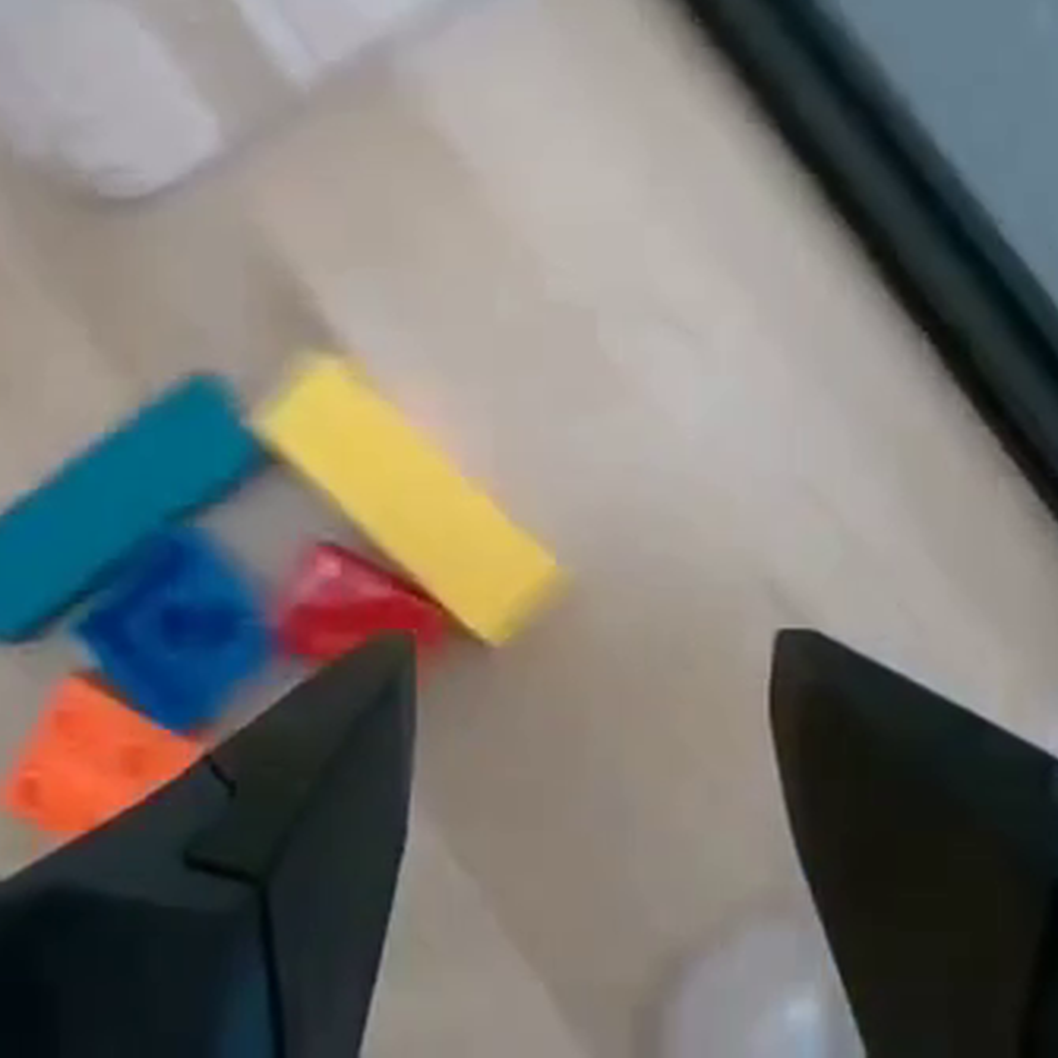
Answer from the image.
Would a rightward swipe starting at the blue block @ (181, 456), as seen by the camera, head toward the red block @ (348, 601)?
yes
If this image were projected onto a see-through screen, is the blue block @ (181, 456) on the right or left for viewers behind the screen?
right
Would a block dropped immediately to the image-right of the red block @ (348, 601) crowd the space between the red block @ (348, 601) and the orange block @ (102, 756)?
no
Turning the photo upside down by flipping it top to bottom, on which side would the orange block @ (102, 756) appear, right or left?
left
If the goal is to get the yellow bar farther from the photo's vertical midline, should I tap its left or right side?
right
